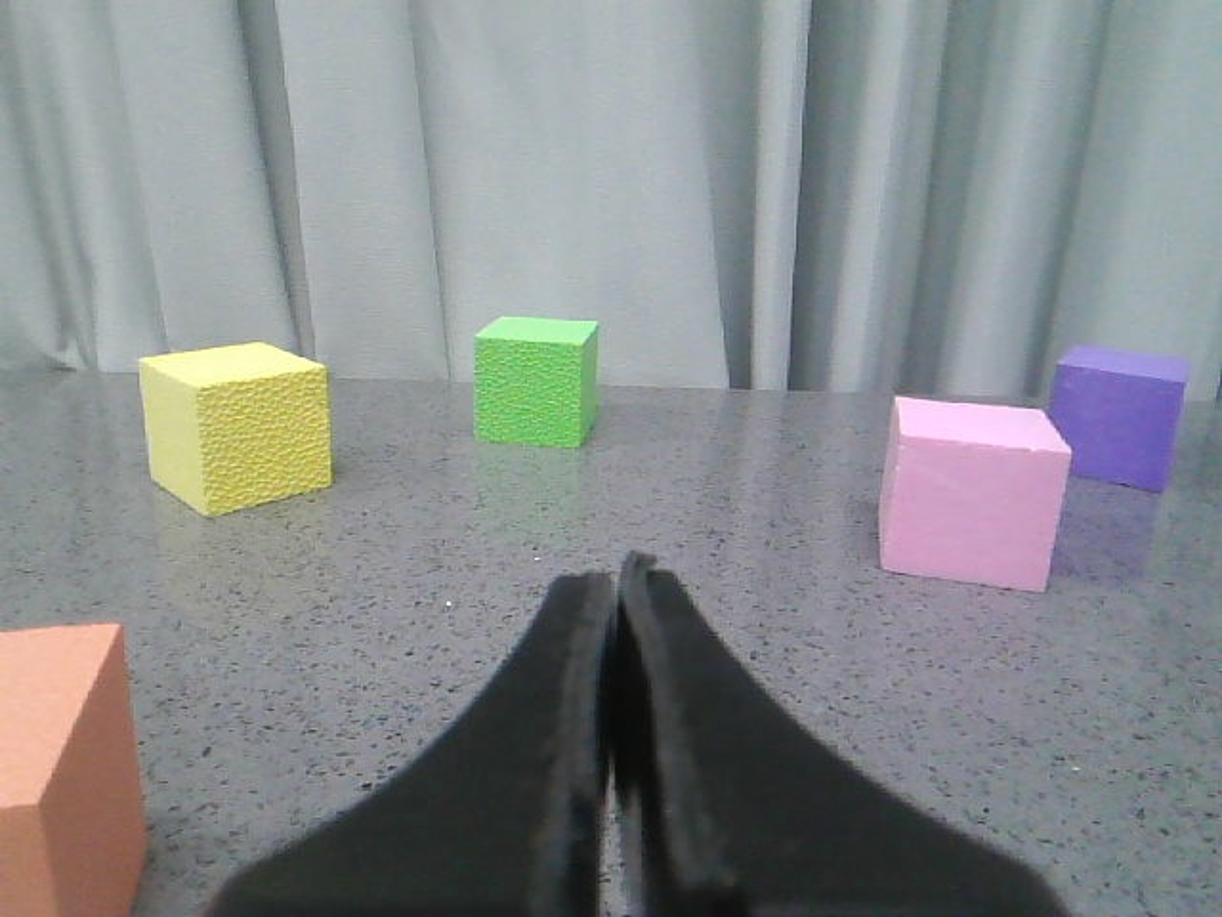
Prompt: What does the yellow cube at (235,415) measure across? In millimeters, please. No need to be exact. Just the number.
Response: 83

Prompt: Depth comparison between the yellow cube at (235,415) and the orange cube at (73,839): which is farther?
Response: yellow cube

